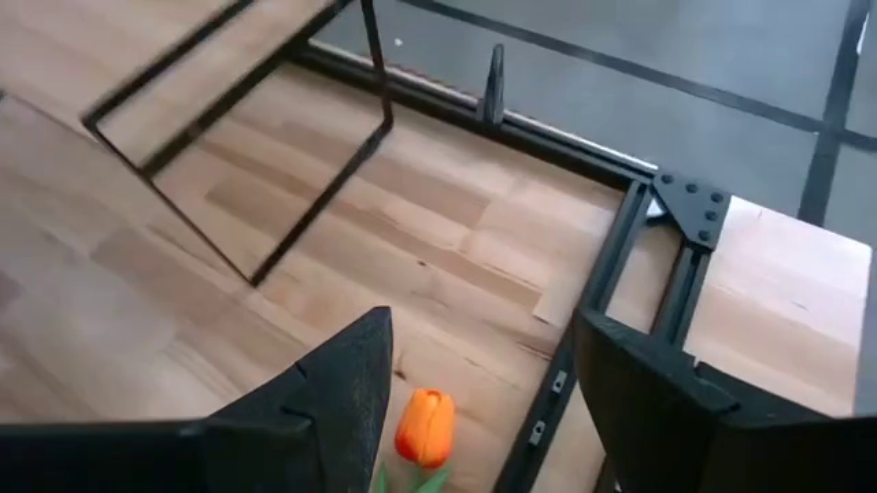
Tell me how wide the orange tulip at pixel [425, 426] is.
3.2 cm

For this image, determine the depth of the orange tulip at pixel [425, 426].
26.7 cm

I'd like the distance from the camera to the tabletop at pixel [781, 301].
33.2 cm

